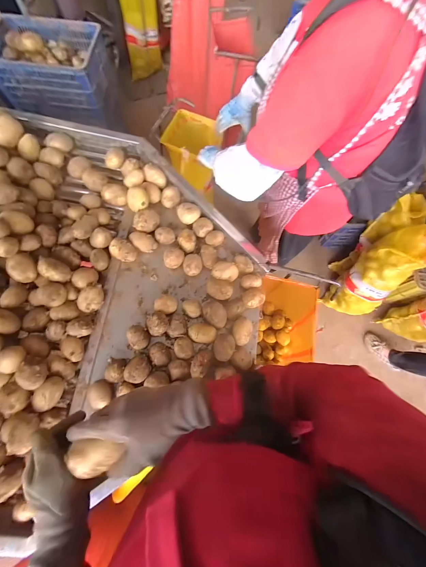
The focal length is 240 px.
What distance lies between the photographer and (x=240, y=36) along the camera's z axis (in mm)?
1154

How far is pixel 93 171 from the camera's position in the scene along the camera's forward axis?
688mm

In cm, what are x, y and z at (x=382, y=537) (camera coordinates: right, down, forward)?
(9.2, 13.8, 13.1)

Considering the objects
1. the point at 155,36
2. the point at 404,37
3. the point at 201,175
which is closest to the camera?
the point at 404,37

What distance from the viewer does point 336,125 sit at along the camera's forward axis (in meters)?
0.456

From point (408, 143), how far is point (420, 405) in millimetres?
1663

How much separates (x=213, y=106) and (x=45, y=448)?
1.827 m

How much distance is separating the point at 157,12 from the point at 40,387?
2525 mm

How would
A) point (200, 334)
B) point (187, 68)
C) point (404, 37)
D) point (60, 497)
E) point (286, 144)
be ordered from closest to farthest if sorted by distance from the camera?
point (60, 497) < point (404, 37) < point (286, 144) < point (200, 334) < point (187, 68)

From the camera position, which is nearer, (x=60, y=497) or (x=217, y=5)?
(x=60, y=497)

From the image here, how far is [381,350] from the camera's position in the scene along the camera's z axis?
1.377 m

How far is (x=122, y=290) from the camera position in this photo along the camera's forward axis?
65.5 cm

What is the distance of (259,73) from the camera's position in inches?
30.19

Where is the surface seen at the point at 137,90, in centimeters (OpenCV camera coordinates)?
(-63.1, -161.0, 200.5)

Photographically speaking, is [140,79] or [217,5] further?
[140,79]

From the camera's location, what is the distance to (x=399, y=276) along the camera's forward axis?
3.621ft

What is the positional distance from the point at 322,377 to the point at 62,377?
0.541m

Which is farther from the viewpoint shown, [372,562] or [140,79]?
[140,79]

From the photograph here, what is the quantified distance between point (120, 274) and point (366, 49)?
654 mm

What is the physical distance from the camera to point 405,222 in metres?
1.121

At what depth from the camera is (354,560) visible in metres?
0.131

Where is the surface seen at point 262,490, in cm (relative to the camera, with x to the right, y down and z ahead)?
(4.0, 16.9, 19.6)

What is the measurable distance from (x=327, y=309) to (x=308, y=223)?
902mm
